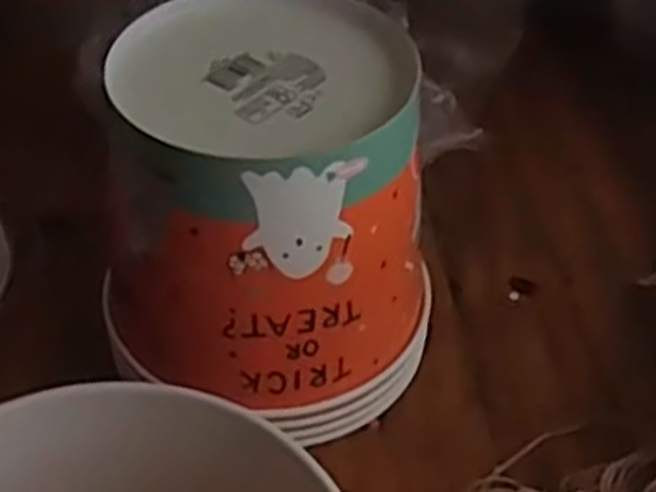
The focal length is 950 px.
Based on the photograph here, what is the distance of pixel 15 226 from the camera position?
21.05 inches

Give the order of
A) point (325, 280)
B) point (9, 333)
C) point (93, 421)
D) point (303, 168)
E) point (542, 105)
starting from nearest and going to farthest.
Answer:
point (93, 421)
point (303, 168)
point (325, 280)
point (9, 333)
point (542, 105)

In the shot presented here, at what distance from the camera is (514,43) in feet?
2.193

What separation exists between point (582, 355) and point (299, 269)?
180 mm

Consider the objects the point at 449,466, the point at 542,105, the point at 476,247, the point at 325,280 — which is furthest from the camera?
the point at 542,105

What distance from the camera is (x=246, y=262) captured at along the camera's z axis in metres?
0.376

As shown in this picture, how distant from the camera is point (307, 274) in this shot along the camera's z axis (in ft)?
1.260

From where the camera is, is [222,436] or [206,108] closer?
[222,436]

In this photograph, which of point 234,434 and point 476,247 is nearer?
point 234,434

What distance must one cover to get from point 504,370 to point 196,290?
0.576 ft

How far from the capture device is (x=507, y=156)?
1.988 ft

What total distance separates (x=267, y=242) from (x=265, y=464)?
0.088 metres

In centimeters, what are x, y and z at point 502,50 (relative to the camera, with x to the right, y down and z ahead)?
(11.9, -13.3, 66.4)

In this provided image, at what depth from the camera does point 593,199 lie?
1.907 ft

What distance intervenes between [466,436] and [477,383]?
0.032m

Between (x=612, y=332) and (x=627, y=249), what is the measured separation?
0.069 m

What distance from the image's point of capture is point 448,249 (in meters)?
0.541

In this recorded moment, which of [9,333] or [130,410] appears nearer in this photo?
[130,410]

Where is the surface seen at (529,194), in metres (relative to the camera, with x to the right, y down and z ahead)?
(0.121, -0.031, 0.585)

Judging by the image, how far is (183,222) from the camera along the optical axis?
373 mm

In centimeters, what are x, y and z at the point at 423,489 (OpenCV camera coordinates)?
(4.3, 11.1, 43.2)

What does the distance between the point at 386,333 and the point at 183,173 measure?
0.130m

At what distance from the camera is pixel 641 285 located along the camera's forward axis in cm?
52.0
